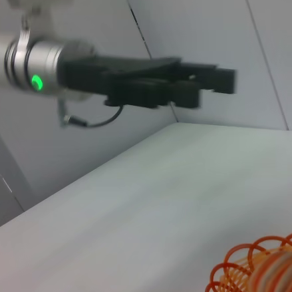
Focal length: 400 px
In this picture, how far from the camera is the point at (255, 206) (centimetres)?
Maybe 53.3 cm.

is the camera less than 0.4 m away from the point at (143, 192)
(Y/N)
N

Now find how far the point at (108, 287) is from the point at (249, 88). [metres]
It comes to 0.431 m.

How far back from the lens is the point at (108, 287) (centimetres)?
51.6 cm.

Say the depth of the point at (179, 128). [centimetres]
Roughly 99.8 cm.

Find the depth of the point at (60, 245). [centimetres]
The depth is 68.6 cm.

